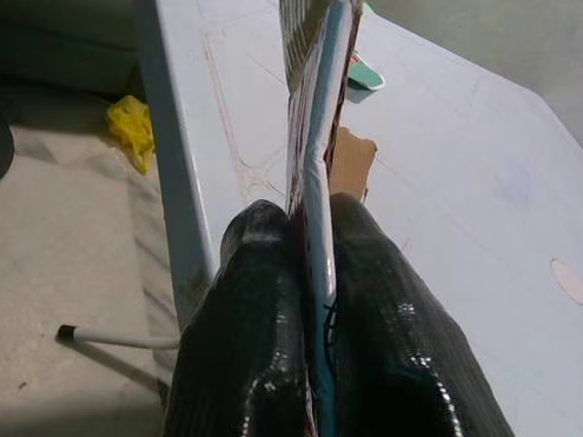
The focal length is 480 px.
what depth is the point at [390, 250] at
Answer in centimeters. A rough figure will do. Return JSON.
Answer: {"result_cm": 7}
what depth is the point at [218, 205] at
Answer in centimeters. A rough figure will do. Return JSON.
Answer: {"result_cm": 26}
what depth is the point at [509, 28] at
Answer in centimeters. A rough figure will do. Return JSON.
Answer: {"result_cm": 92}
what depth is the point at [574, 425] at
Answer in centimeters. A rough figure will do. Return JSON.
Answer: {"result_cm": 33}
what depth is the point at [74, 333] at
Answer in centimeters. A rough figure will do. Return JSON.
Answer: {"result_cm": 86}
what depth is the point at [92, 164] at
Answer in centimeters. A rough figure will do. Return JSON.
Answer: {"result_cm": 108}
